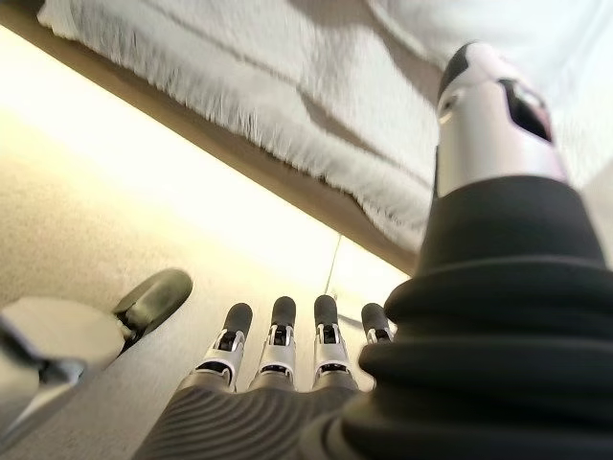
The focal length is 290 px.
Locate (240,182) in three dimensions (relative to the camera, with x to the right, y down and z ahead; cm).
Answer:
(-9.7, -8.6, 49.4)

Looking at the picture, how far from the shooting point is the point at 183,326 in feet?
1.458

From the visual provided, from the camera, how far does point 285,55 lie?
28.1cm

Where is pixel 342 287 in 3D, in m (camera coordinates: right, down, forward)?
(0.087, 0.106, 0.573)

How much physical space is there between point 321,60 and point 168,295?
13.98 inches

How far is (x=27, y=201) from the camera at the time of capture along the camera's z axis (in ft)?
1.207

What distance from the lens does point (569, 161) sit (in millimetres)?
382

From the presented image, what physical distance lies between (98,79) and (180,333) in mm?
350

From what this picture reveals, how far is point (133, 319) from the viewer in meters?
0.391

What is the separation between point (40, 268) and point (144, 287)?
0.118 metres

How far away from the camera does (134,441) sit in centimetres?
41.4

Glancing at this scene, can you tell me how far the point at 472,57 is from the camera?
0.238ft

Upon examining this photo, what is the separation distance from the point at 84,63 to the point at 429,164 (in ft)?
1.371

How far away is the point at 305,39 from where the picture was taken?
0.275 metres

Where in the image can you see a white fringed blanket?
(249,86)
